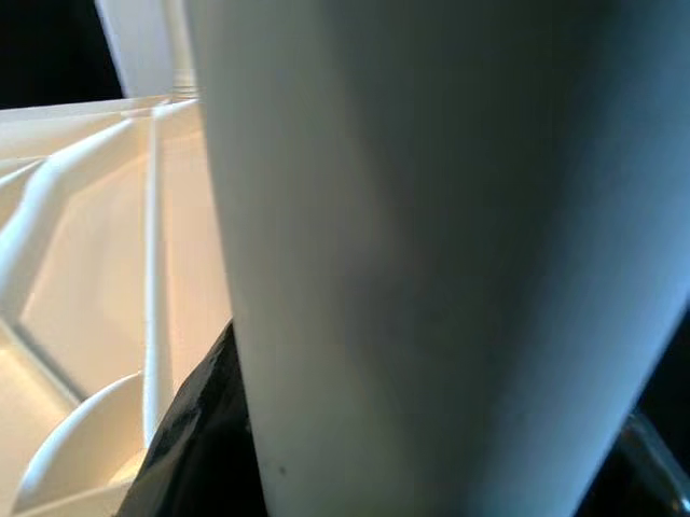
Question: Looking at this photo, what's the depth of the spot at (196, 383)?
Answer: 0.065 metres

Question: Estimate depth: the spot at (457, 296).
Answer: 0.049 metres

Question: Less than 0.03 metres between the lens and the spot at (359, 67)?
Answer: no

